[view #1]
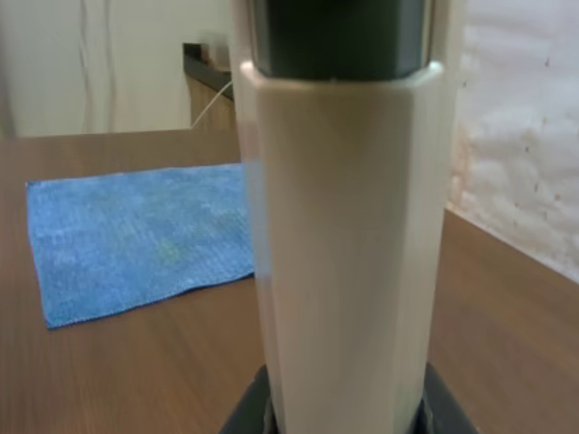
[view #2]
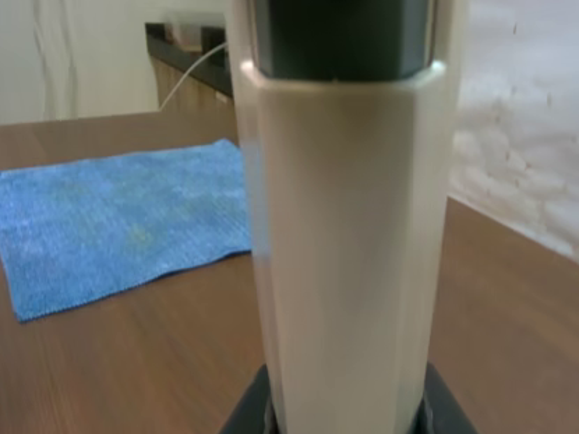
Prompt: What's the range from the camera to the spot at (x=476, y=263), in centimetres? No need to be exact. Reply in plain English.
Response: The spot at (x=476, y=263) appears at a camera distance of 46 cm.

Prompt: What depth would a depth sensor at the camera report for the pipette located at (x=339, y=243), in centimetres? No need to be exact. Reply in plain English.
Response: The pipette located at (x=339, y=243) is at a depth of 6 cm.

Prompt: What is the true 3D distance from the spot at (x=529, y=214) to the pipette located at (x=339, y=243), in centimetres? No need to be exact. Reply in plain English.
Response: From the spot at (x=529, y=214) to the pipette located at (x=339, y=243) it is 53 cm.

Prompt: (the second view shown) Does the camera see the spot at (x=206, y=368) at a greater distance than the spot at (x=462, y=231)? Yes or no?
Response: No

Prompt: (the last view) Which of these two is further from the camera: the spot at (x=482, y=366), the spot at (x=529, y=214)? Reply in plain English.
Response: Checking the spot at (x=482, y=366) against the spot at (x=529, y=214), the farther from the camera turns out to be the spot at (x=529, y=214).

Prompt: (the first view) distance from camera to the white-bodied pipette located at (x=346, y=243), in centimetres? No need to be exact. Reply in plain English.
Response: Looking through the camera, the white-bodied pipette located at (x=346, y=243) is about 5 cm away.

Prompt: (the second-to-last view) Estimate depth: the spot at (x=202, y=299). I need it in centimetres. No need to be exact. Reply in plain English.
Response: Seen from the camera, the spot at (x=202, y=299) lies at a depth of 41 cm.

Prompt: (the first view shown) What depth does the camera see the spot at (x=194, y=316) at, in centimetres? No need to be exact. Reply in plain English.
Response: Relative to the camera, the spot at (x=194, y=316) sits at a depth of 39 cm.

